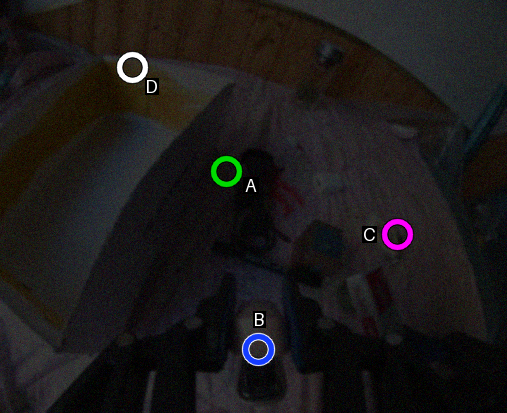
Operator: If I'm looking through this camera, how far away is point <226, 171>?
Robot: ~32.3 centimetres
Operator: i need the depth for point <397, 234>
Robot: ~32.9 centimetres
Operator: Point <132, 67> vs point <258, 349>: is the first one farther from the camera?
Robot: Yep
